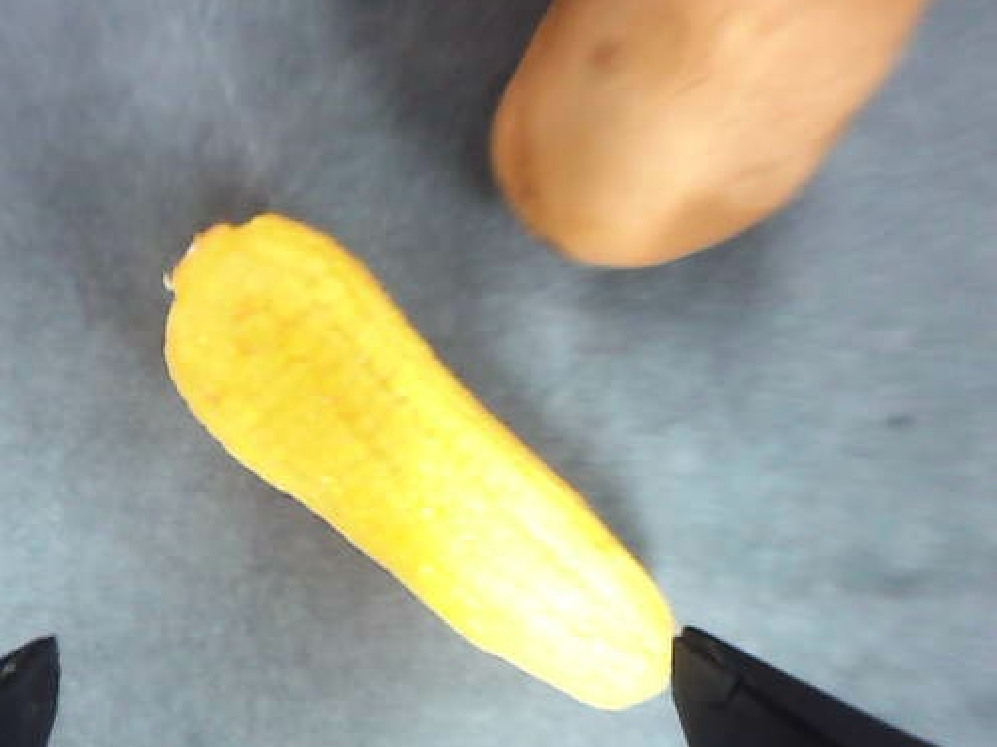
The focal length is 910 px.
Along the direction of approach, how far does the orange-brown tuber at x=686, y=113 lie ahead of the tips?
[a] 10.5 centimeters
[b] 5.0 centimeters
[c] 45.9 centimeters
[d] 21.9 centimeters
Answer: [b]
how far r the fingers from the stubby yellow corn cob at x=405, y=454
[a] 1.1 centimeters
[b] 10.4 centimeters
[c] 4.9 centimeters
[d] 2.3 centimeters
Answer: [c]
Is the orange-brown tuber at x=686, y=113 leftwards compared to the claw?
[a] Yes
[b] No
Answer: [b]
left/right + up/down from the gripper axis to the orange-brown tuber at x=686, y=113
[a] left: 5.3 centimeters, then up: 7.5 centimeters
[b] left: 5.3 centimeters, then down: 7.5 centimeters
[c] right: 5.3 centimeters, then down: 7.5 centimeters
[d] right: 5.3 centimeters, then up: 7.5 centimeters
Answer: [d]
